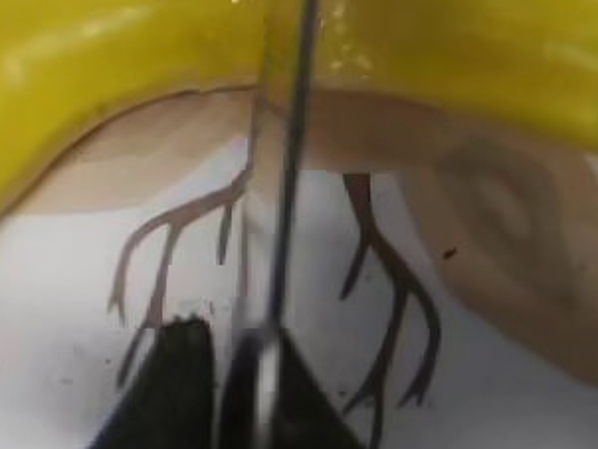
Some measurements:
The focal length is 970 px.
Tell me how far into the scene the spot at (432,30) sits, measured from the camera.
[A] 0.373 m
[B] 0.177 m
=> [B]
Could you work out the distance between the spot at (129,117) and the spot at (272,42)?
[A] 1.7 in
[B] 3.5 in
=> [A]
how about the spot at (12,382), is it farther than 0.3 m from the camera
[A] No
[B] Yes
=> [A]
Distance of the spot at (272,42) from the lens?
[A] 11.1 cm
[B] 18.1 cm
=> [B]
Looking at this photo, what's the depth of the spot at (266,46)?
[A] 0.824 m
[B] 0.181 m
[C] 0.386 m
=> [B]
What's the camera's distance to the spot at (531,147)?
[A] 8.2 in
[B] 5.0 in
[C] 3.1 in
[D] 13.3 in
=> [A]
